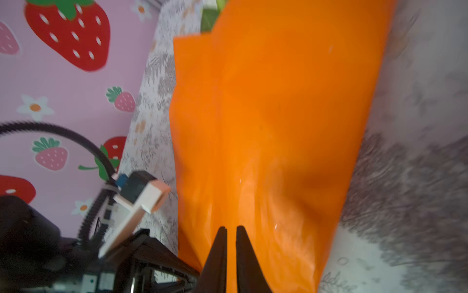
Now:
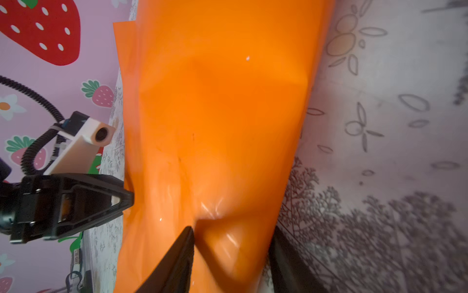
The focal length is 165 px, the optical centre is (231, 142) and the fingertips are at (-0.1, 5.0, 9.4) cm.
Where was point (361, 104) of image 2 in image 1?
[416, 84]
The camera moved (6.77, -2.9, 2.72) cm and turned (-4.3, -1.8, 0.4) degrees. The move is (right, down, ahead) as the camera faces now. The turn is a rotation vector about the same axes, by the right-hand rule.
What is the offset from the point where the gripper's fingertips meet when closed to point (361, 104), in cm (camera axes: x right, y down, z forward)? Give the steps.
In image 1: (416, 84)
Lens distortion: small
Without the rotation = (416, 84) rotated by (4.3, 1.8, -0.4) degrees = (434, 66)
Shift in x = 434 - 361 = 73 px
Pixels from centre = 434 - 231 = 203 px
Depth = (focal length * move right - pixels from centre * move ahead) / shift = (165 * 6.77 - 203 * 2.72) / 73 = (1117.05 - 552.16) / 73 = 564.89 / 73 = 7.7 cm
Right of the camera = (x - centre x) * depth / focal length = (361 - 231) * 7.7 / 165 = 6.1 cm
Down from the camera = (y - centre y) * depth / focal length = (104 - 142) * 7.7 / 165 = -1.8 cm
Offset = (right, down, depth) - fingertips = (6.1, -1.8, 7.7) - (-0.1, 5.0, 9.4) = (6.2, -6.8, -1.7) cm
Between the fingers? no
